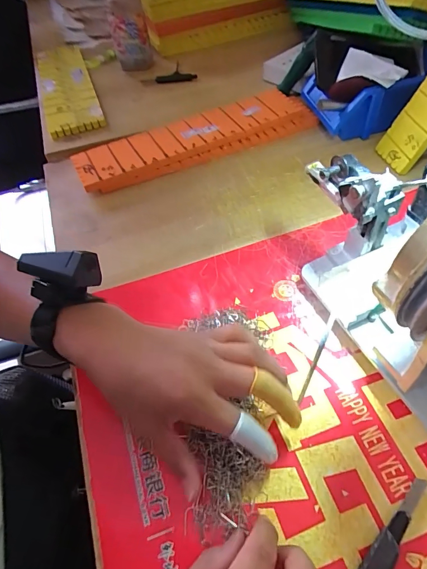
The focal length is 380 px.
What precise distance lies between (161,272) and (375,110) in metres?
0.379

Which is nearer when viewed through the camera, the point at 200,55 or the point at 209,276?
the point at 209,276

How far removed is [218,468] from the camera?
0.315 metres

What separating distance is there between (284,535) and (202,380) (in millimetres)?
132

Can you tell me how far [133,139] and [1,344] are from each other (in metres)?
0.356

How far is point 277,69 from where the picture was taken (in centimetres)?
69.9

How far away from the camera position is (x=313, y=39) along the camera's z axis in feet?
2.001

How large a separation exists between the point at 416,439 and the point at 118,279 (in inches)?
13.39

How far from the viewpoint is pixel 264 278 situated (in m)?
0.436

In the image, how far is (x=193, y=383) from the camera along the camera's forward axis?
28.6 centimetres

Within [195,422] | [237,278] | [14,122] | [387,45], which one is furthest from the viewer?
[14,122]

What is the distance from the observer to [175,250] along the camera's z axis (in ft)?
1.569

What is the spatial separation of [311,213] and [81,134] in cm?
40.7

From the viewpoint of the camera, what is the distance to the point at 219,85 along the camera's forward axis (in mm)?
763

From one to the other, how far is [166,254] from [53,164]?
0.286m

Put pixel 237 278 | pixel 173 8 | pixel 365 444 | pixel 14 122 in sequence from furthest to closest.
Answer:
pixel 14 122
pixel 173 8
pixel 237 278
pixel 365 444

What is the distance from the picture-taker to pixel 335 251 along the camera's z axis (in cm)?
40.8

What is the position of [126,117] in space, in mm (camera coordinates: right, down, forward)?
(-161, -307, 703)

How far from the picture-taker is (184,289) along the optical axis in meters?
0.433

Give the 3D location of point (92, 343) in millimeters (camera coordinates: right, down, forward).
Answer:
(-96, 47, 306)

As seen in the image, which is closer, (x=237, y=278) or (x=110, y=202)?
(x=237, y=278)

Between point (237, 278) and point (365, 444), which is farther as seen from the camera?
point (237, 278)

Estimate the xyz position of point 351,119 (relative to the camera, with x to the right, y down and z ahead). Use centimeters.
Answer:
(20.0, -23.8, 54.9)
